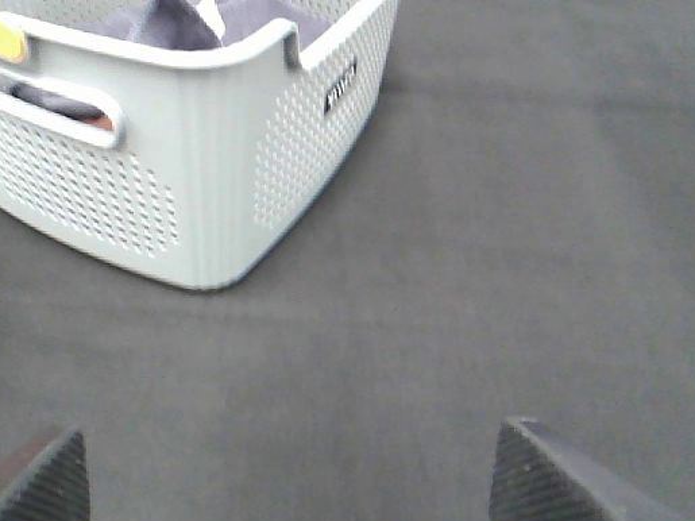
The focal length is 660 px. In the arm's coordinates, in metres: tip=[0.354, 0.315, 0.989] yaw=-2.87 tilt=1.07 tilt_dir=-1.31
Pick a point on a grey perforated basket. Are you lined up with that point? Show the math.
Grey perforated basket: pixel (230, 135)
Going straight down, the gripper lands: below the image
Offset right in the image ≈ -0.029 m
Offset up in the image ≈ 0.268 m
Image right, in the arm's axes = (cos(yaw), sin(yaw)) = (cos(-2.87), sin(-2.87)) = (-0.963, -0.268)
Image up, in the arm's axes = (-sin(yaw), cos(yaw)) = (0.268, -0.963)
Move = offset right × image right + offset up × image up = -0.029 × (-0.963, -0.268) + 0.268 × (0.268, -0.963) = (0.100, -0.250) m
Target = tip + move = (0.354, 0.315) + (0.100, -0.250) = (0.454, 0.065) m
Length of the move = √(0.100² + (-0.250)²) = 0.269 m
Lined up (within 0.02 m)? 0.269 ≥ 0.02, so no
